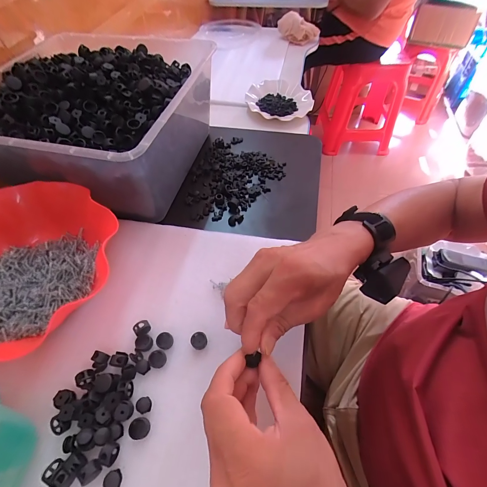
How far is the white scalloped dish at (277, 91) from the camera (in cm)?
75.4
